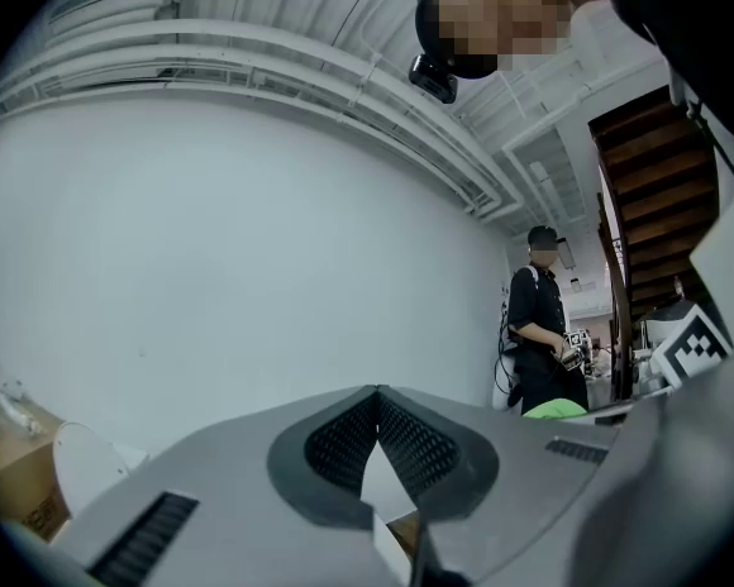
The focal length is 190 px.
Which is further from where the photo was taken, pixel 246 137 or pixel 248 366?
pixel 246 137

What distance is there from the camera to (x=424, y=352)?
1.095 meters

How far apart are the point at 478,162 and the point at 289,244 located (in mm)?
1595

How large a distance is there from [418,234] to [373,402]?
1.341 m

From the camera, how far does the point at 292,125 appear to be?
978mm

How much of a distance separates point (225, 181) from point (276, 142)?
419 millimetres

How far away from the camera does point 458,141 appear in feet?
3.486

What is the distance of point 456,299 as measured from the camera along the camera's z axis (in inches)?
53.40

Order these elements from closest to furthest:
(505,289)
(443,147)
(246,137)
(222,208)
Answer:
(222,208) < (246,137) < (443,147) < (505,289)

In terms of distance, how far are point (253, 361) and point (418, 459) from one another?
0.787 meters

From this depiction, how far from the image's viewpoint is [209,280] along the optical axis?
2.111 feet

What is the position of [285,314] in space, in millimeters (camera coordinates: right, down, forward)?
(-345, 88, 770)

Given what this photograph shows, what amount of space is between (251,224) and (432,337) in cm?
117.5

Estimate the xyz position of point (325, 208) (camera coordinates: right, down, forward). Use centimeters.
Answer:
(-22.4, -46.4, 97.5)

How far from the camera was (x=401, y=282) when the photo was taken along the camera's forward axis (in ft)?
3.676

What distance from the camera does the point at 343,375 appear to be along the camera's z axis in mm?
834

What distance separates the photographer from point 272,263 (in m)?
0.785

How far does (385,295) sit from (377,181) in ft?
2.673

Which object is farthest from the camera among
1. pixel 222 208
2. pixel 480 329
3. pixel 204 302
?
pixel 480 329

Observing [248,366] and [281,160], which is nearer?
[248,366]

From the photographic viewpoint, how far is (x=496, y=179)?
1.318 meters

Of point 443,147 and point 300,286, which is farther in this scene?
point 443,147

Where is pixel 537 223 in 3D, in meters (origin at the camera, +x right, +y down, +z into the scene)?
(2.351, -0.982, 2.023)
